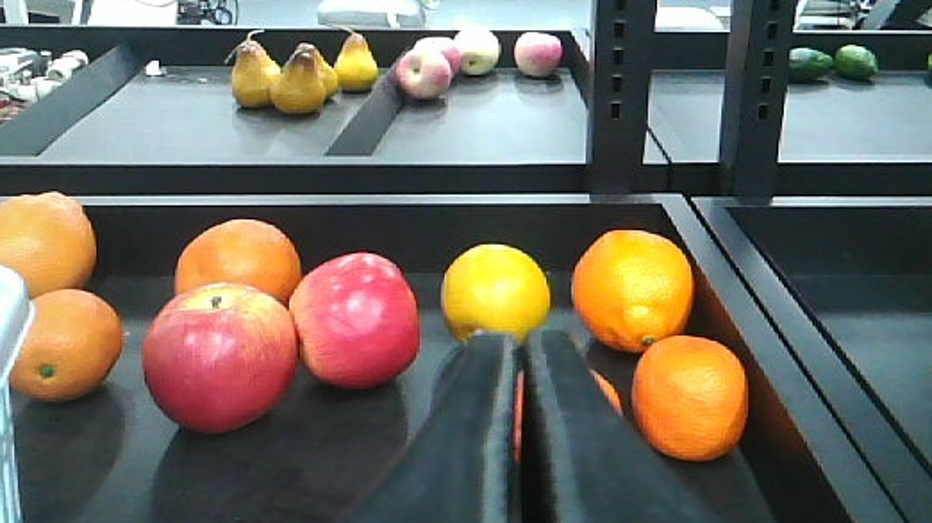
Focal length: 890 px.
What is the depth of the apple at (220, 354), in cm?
57.7
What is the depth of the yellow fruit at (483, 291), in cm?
66.8
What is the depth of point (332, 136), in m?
1.211
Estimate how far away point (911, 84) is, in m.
1.517
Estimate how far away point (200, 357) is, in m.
0.563
